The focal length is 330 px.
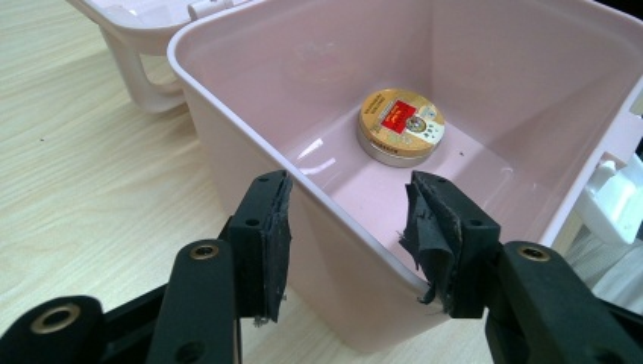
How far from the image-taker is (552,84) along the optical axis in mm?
226

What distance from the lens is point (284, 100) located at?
0.23 meters

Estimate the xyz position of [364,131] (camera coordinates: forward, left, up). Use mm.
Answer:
(262, -34, 40)

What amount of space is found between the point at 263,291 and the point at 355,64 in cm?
22.2

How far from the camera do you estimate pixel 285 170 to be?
0.10 metres

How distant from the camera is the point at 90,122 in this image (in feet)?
0.89

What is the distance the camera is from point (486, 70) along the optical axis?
254mm

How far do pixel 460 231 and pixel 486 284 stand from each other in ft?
0.04

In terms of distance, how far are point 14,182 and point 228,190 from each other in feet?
0.56

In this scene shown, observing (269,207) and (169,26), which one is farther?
(169,26)

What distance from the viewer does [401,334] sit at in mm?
118

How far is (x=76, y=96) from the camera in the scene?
28.6cm

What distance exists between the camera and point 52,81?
0.29m

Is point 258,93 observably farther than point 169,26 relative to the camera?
Yes

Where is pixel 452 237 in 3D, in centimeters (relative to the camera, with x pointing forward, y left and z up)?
(7.9, -3.2, -1.3)

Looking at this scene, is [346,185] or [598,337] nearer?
[598,337]

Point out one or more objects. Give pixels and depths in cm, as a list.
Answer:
- round gold tin (401, 126): 26.3 cm

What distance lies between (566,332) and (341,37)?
220 millimetres
